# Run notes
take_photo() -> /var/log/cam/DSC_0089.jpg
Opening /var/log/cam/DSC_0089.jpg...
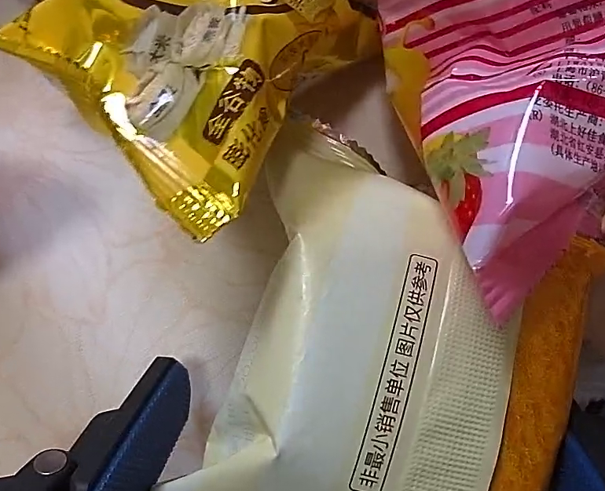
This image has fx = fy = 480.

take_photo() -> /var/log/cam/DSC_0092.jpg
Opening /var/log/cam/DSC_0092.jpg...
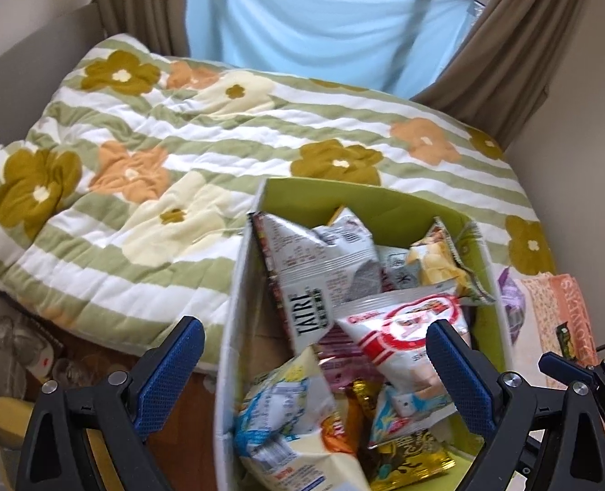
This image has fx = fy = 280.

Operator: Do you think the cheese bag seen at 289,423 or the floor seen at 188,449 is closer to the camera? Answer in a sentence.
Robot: Of the cheese bag seen at 289,423 and the floor seen at 188,449, the camera is closer to the cheese bag.
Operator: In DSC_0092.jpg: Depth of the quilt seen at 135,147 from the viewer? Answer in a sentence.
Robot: Measured from the camera, the quilt seen at 135,147 is 0.641 m away.
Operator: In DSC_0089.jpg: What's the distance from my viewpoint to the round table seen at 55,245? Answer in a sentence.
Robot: Along the camera's viewing axis, the round table seen at 55,245 is 0.125 m out.
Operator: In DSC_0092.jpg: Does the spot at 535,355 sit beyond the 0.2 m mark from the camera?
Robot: Yes.
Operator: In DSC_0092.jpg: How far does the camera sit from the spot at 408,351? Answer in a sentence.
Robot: As far as I can tell, the spot at 408,351 is 0.174 m from the camera.
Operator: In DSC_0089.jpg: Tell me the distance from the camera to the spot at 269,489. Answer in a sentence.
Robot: The spot at 269,489 has a depth from the camera of 0.080 m.
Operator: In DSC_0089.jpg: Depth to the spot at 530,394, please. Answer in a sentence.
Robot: Relative to the camera, the spot at 530,394 sits at a depth of 0.080 m.
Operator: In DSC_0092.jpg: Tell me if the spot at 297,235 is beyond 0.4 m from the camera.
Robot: No.
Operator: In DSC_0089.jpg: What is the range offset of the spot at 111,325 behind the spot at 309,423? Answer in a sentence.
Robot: Relative to the camera, the spot at 111,325 is deeper than the spot at 309,423 by 0.042 m.
